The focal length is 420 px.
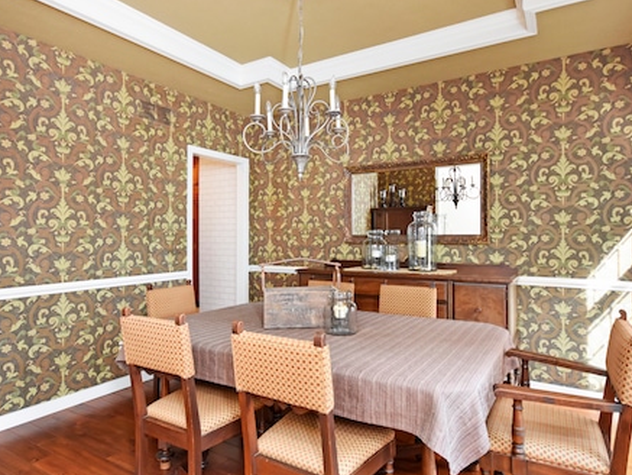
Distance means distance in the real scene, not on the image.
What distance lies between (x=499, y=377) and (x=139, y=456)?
5.59 feet

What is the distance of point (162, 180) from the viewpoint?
13.2ft

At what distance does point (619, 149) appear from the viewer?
3149mm

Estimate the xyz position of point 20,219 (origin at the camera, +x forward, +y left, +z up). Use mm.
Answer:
(3019, 2104, 125)

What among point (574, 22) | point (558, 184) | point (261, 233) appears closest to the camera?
point (574, 22)

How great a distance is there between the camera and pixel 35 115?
310 cm

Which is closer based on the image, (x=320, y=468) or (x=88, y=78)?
(x=320, y=468)

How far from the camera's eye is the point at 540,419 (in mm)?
1789

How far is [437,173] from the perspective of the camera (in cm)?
384

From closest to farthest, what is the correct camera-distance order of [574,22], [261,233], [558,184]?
[574,22], [558,184], [261,233]

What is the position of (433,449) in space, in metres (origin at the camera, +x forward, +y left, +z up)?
(1.40, -0.40, -0.72)

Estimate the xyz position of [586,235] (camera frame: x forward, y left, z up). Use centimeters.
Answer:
(325, -211, 1)

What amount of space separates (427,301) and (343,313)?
898 mm

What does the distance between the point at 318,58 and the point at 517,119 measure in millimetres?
1764

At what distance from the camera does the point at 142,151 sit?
3851 millimetres

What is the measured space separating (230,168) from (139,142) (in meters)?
1.48

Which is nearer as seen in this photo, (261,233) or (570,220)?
(570,220)

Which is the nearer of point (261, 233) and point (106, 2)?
point (106, 2)

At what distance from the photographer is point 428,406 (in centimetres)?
143

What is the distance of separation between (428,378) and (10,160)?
311 centimetres

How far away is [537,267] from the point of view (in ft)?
11.2

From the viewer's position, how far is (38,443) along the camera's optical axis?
8.73 feet

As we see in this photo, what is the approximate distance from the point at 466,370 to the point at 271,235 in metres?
3.50
